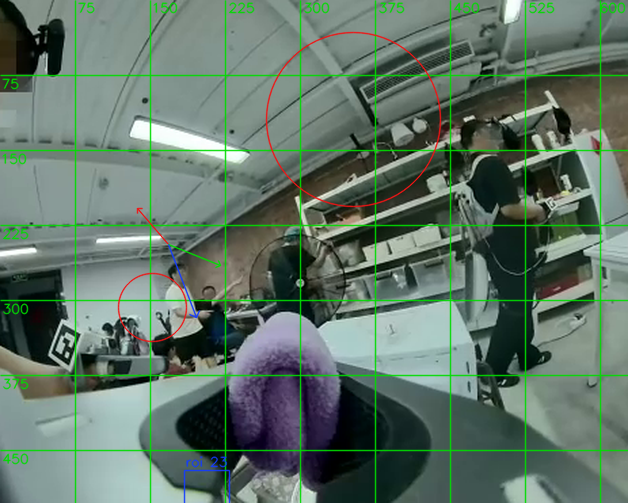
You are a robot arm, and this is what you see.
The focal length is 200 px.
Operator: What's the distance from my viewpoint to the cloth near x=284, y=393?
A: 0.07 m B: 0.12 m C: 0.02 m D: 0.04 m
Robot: A
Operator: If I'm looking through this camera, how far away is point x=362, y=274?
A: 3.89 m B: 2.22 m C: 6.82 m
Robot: B
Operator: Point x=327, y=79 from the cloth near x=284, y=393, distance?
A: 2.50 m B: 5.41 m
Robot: A
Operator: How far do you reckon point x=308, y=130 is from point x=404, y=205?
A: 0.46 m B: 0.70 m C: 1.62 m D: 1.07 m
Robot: C
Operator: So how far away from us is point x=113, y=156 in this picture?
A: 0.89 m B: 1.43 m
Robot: B
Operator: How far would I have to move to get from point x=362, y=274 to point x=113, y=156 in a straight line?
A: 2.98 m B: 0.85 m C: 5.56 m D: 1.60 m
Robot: A
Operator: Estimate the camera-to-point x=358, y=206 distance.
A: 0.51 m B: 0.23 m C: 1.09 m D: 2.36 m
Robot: D
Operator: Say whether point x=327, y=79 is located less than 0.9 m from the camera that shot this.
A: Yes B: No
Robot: B
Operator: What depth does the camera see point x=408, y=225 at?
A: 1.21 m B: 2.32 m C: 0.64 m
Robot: B
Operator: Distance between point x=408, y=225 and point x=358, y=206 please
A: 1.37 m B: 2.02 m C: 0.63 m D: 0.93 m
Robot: C
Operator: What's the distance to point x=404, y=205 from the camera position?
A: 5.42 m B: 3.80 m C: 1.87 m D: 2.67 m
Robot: C
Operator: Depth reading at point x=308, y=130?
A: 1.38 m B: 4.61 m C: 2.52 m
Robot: C
